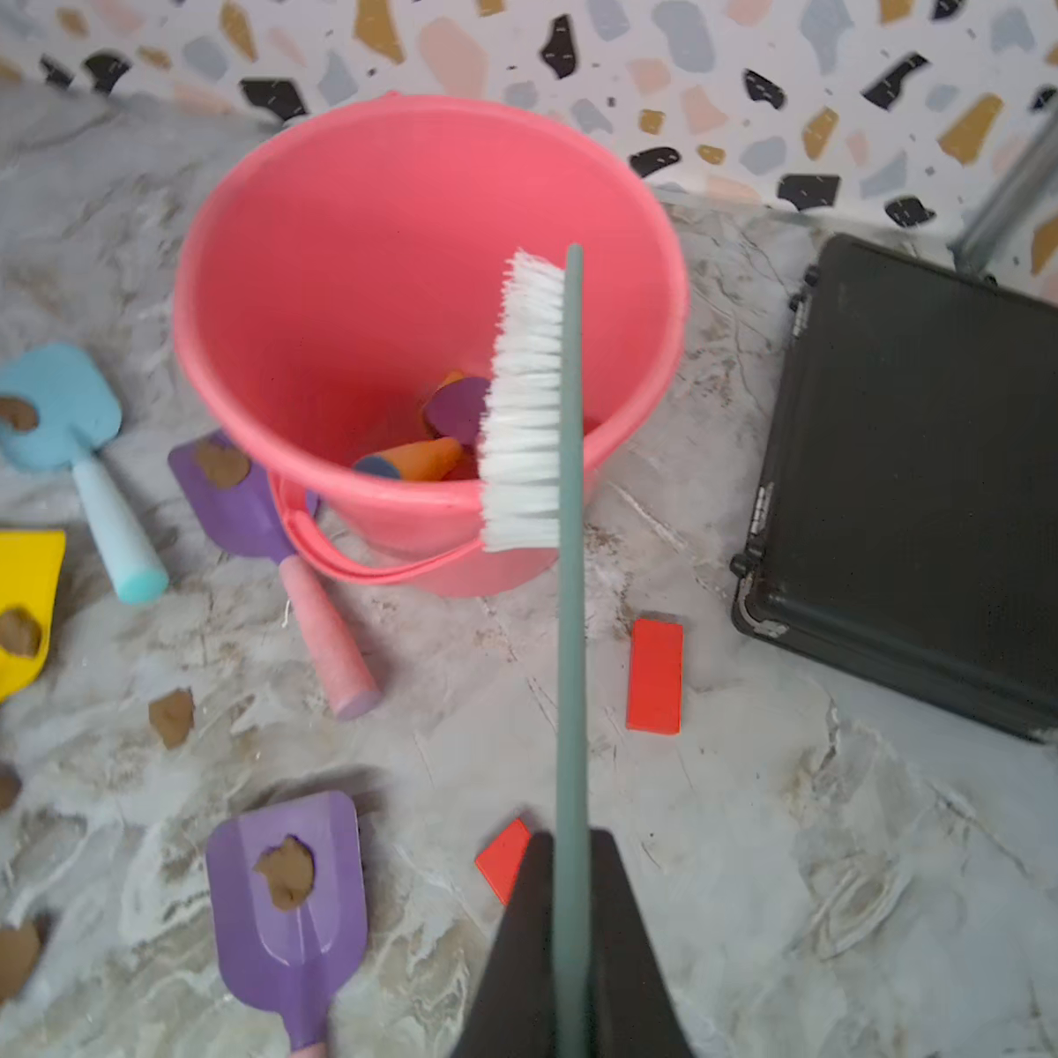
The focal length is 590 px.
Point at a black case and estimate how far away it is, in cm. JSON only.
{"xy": [928, 477], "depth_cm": 36.8}
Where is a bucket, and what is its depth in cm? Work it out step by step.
Position in the image: (304, 274)
Edge pixels: (283, 526), (553, 120)
Span in the image = sqrt((553 - 283)**2 + (526 - 120)**2) = 488 px
Real span ~ 22.8 cm
Depth = focal length * real span / span in the image = 590 * 22.8 / 488 = 27.6 cm
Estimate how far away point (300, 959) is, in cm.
29.1
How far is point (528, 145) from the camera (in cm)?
29.7
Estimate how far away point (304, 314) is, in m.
0.301
